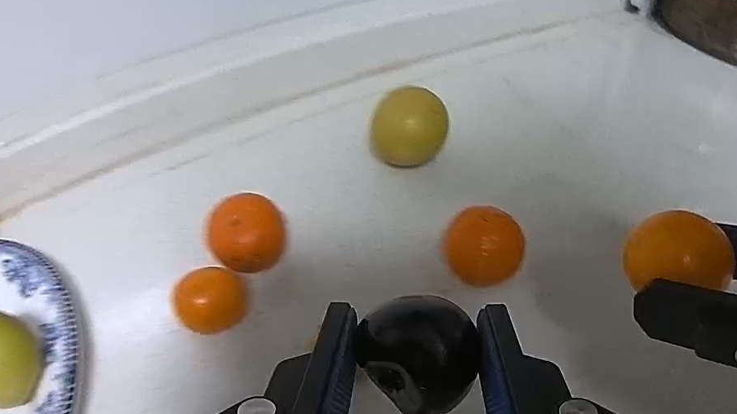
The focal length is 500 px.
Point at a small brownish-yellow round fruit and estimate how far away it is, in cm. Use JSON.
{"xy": [410, 121], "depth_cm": 29.6}
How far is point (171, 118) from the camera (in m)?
0.324
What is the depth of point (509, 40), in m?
0.484
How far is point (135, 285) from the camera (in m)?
0.237
